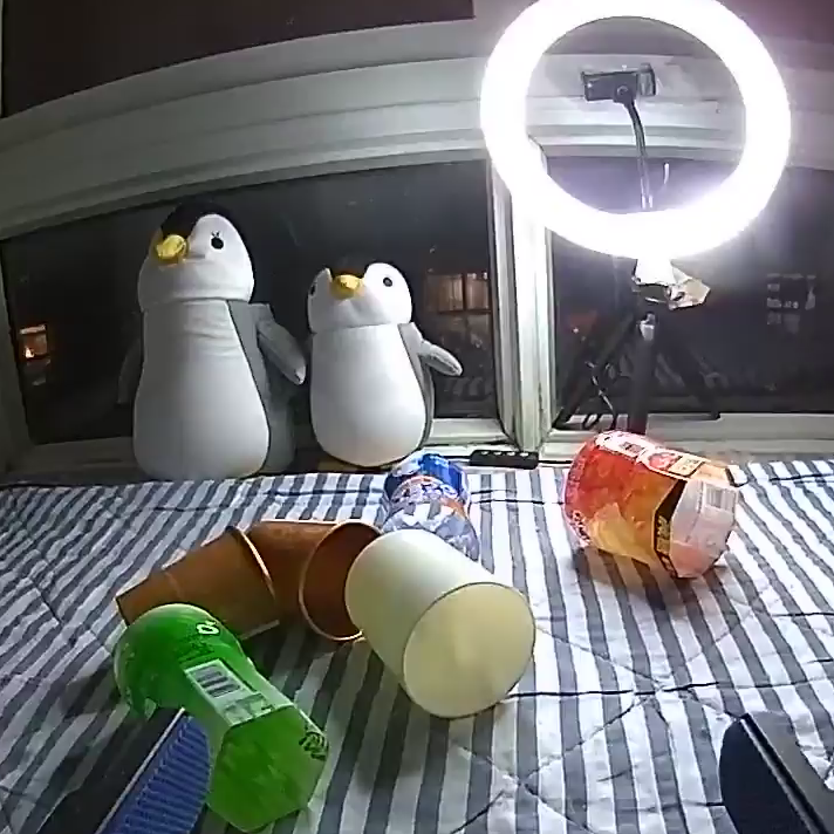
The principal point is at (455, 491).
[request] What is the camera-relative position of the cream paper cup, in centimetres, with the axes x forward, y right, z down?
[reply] [33.8, -0.6, 5.3]
